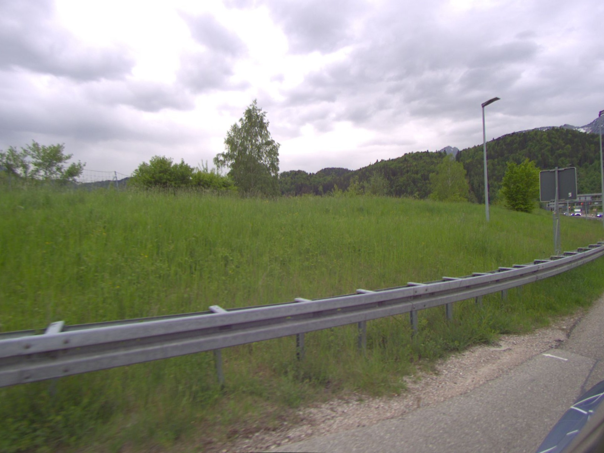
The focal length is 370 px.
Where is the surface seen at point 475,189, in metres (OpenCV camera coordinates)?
(25.94, -5.32, 57.67)

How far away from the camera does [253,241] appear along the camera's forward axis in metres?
7.25

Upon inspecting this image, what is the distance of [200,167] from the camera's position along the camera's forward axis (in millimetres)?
21254

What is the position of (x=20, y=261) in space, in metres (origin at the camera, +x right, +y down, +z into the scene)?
(-3.82, 0.45, 4.89)

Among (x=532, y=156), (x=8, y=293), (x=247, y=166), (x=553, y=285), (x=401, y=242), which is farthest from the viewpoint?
(x=532, y=156)

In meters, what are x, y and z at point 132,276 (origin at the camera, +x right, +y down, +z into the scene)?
(-2.52, 0.72, 5.44)

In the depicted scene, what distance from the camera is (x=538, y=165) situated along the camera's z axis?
141 feet

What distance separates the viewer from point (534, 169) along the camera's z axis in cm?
4285

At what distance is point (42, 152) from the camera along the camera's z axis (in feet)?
42.2

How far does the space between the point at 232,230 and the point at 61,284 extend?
352 centimetres

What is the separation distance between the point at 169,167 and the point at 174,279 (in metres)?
12.9

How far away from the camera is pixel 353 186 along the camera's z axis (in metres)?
35.8

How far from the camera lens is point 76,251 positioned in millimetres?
5712

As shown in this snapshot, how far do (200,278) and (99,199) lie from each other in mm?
5078

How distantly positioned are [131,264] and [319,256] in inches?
148

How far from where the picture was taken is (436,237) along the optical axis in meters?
10.9

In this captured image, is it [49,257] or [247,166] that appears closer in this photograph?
[49,257]

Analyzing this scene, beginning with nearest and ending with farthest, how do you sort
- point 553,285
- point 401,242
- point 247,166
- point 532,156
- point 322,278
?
point 322,278
point 553,285
point 401,242
point 247,166
point 532,156

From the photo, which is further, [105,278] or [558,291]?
[558,291]

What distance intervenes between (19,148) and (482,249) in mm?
14607

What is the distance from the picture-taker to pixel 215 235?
23.8ft

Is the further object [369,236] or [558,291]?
[369,236]

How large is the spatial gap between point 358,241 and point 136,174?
1228cm
